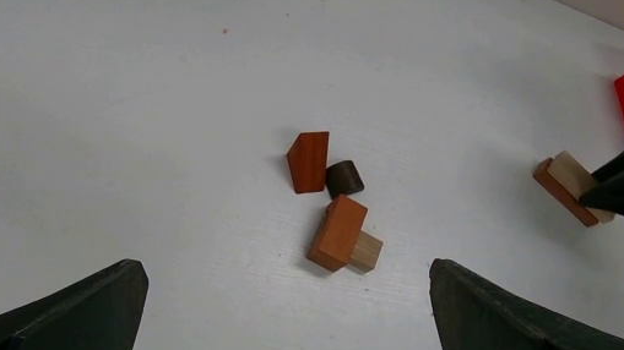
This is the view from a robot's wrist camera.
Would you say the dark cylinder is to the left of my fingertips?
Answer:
no
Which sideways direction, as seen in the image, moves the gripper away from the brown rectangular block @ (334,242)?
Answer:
left
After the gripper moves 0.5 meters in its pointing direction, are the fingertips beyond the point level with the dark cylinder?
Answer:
yes
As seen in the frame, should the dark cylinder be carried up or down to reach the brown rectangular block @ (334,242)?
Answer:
down
